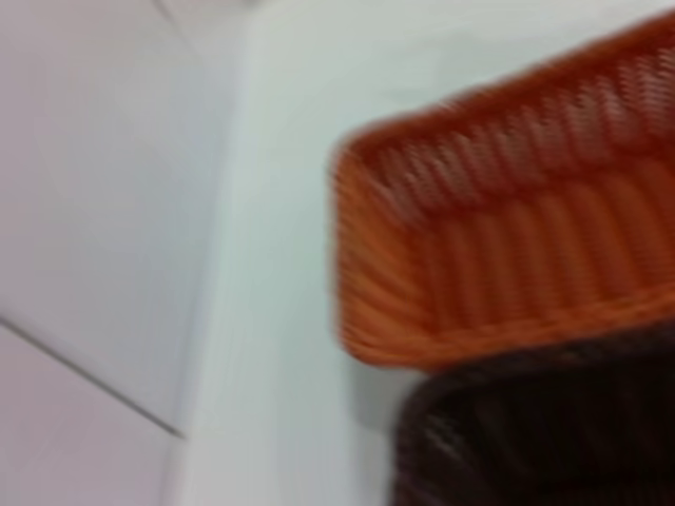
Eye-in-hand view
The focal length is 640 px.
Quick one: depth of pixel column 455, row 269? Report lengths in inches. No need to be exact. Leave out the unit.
20
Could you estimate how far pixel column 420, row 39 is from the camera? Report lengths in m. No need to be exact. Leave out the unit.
0.69
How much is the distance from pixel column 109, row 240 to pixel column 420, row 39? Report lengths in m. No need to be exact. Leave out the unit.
0.39
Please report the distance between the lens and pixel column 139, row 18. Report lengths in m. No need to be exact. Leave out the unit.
0.64
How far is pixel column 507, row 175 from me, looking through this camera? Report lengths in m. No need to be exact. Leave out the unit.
0.50
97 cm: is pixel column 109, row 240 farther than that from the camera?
No.
